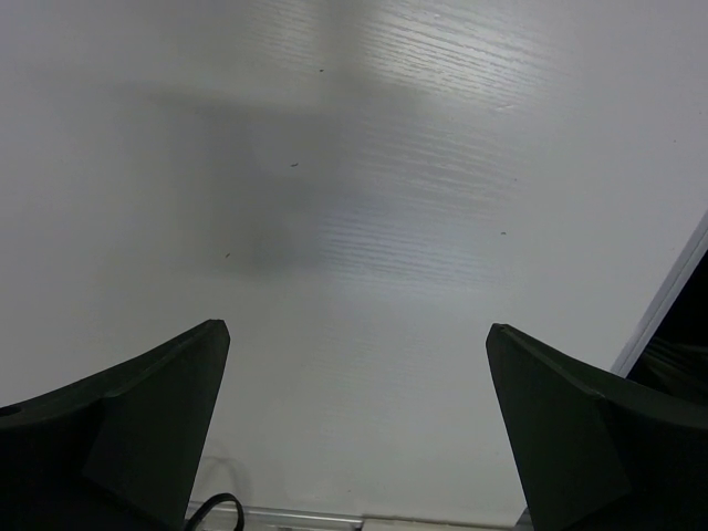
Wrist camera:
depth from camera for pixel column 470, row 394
0.31 m.
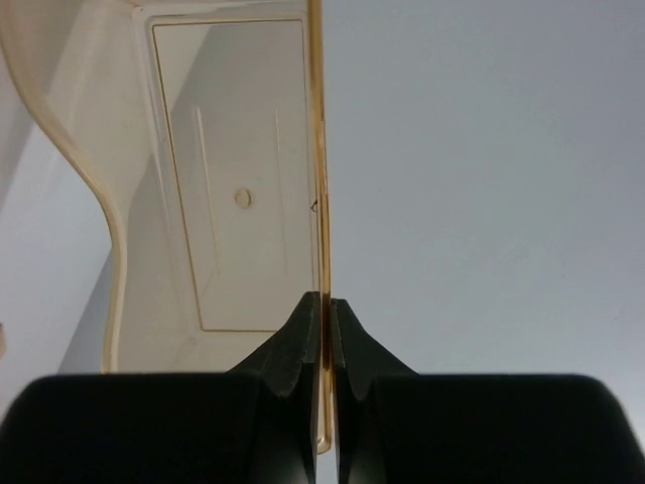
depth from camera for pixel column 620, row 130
0.58 m.
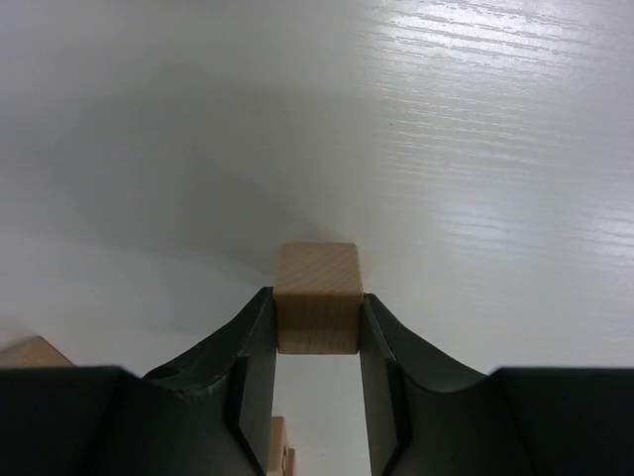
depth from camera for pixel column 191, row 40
0.11 m.
